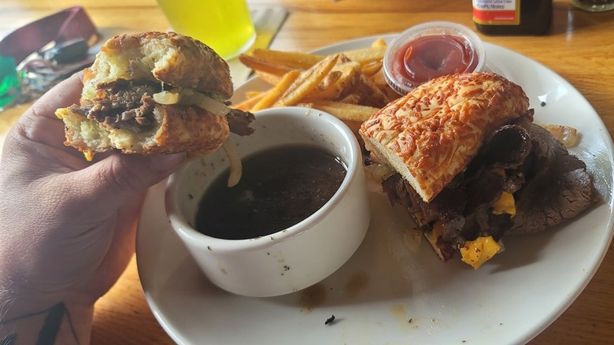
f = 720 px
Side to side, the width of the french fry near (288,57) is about 1.0 centimeters.
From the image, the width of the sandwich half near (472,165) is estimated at 9.5 centimeters.
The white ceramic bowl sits 35.8 centimeters from the camera.
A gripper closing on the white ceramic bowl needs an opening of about 10.3 centimeters.
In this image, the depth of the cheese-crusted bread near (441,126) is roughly 36.5 centimeters.
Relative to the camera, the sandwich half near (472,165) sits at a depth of 37.7 centimeters.
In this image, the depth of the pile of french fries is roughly 45.0 centimeters.
